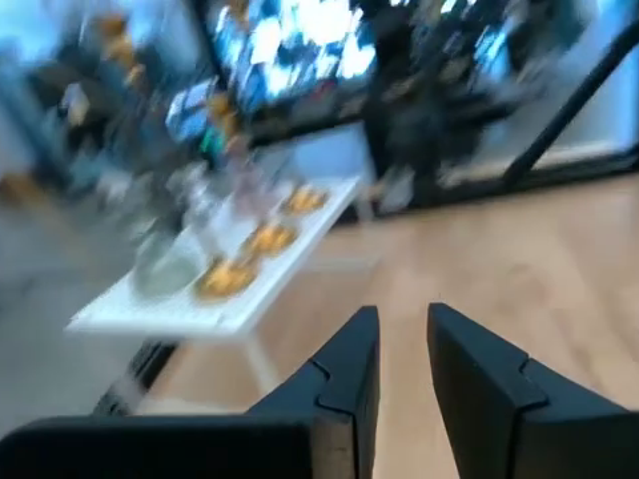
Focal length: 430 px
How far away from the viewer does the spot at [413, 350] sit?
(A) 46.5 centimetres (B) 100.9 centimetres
(A)
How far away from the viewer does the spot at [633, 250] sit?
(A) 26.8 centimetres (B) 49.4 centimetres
(B)
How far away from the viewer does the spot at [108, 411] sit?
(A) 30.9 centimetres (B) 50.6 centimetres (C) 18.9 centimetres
(B)
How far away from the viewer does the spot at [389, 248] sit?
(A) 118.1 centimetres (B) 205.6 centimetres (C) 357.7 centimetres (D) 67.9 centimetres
(D)
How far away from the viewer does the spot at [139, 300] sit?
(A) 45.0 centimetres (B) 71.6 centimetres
(A)
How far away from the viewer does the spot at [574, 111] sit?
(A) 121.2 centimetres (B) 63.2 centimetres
(B)
